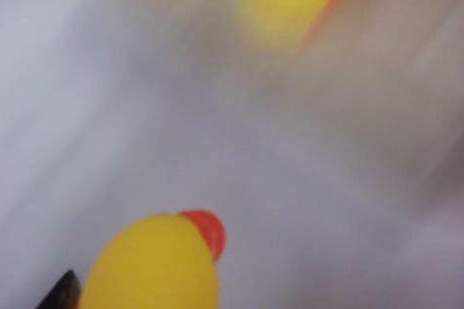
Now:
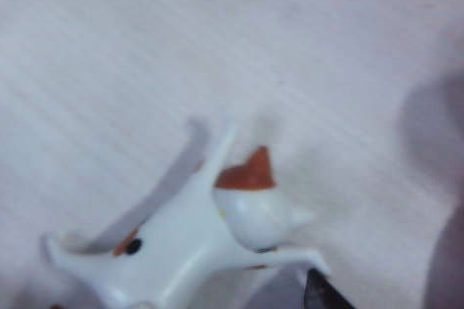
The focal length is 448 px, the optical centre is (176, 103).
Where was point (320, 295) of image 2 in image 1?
on the gripper
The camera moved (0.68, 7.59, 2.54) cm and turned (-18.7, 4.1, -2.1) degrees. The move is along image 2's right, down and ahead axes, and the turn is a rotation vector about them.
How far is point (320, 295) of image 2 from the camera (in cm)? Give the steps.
Same point in image 1: it moves with the camera, so can't triangulate
Depth by eye ≈ 9.4 cm
